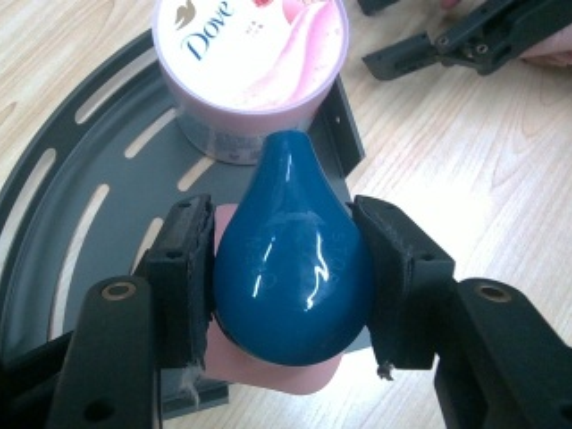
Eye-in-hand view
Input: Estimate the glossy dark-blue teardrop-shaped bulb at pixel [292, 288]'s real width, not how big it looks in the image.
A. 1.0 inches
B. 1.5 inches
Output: B.
